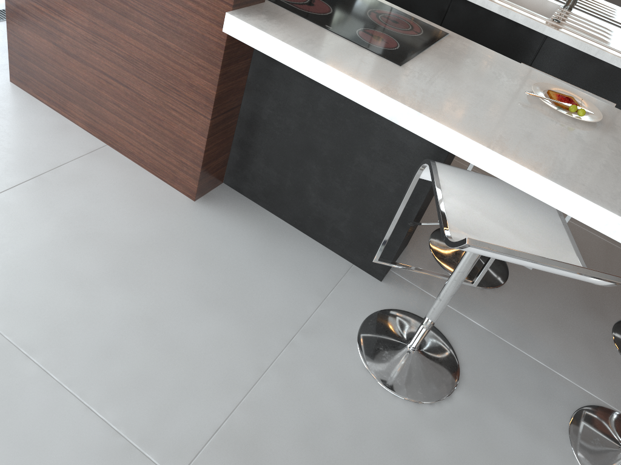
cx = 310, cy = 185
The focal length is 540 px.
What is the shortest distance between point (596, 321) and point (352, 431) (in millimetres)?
1225

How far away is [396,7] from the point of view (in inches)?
82.4

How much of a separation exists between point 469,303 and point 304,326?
69 centimetres

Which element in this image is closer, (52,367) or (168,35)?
(52,367)

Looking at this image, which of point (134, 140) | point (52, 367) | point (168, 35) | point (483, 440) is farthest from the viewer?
point (134, 140)

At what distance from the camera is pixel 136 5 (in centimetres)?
177

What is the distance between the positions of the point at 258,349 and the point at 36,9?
1.52 m

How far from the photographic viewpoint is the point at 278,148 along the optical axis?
6.41ft

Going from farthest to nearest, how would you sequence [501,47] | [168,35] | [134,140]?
[501,47], [134,140], [168,35]

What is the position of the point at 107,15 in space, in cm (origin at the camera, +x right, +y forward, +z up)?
(-70, 186, 59)

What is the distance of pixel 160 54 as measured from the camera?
71.3 inches

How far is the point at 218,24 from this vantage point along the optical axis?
1640mm

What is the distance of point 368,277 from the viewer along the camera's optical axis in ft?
6.48

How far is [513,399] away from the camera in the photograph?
67.8 inches

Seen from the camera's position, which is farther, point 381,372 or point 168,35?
point 168,35

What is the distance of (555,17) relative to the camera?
2685 mm

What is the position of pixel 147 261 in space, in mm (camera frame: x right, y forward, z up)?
(-531, 1748, -250)

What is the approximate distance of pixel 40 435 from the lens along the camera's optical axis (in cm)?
125

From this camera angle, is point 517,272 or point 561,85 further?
point 517,272

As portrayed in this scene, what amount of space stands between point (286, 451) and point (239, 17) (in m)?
1.20

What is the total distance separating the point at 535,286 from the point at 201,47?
1619 mm

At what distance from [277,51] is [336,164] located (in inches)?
19.1

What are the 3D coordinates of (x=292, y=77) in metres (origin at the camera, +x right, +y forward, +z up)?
(-0.06, 1.80, 0.36)
